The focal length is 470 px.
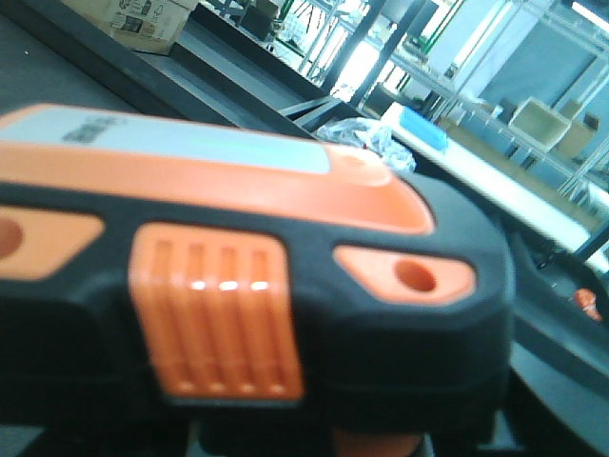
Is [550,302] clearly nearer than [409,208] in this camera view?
No

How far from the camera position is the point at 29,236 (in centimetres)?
6.1

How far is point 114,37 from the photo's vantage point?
2.672 feet

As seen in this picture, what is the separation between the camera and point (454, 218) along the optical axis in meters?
0.076

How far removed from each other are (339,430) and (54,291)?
0.043 metres

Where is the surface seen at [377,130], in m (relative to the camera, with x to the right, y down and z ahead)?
(0.238, -0.263, 1.525)

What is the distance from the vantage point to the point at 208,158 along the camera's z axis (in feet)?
0.264

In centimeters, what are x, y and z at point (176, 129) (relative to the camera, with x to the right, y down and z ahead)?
(-2.5, -1.6, 9.3)

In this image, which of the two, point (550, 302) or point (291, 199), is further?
point (550, 302)

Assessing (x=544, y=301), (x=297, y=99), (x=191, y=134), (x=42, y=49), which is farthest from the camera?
(x=297, y=99)

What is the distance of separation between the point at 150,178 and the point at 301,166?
25mm

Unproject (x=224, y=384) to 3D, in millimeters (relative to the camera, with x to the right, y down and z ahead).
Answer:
(-11, 23, 64)

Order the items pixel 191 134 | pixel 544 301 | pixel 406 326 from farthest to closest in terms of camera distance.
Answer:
pixel 544 301 > pixel 191 134 > pixel 406 326

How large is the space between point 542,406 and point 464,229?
0.034m

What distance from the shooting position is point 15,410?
0.064 metres

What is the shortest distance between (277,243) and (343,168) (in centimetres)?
2.5

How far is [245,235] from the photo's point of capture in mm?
66

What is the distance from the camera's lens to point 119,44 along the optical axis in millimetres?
736

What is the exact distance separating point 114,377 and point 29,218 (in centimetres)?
2.4

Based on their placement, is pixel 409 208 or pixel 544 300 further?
pixel 544 300

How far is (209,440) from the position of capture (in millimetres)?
80

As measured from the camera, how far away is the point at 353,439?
75 millimetres
